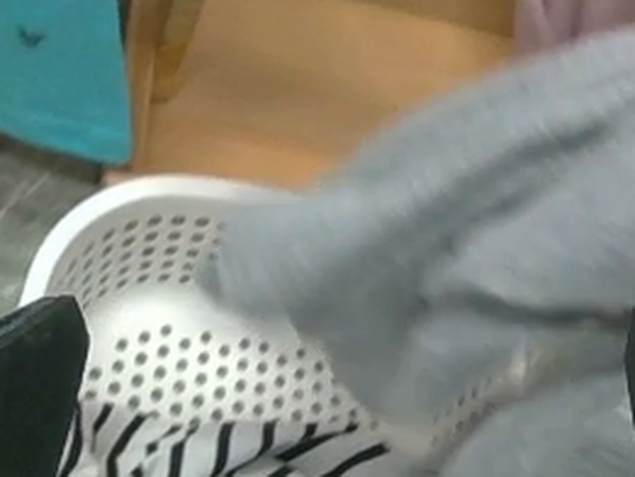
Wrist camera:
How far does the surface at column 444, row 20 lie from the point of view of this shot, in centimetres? Estimated at 69.1 cm.
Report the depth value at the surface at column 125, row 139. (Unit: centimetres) 45.3 cm.
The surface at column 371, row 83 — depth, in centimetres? Estimated at 64.1 cm.
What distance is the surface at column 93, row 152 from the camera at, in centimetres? Roughly 45.9 cm from the viewpoint.
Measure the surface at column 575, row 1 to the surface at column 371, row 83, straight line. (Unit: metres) 0.152 m or so.
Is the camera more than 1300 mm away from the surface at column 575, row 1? no
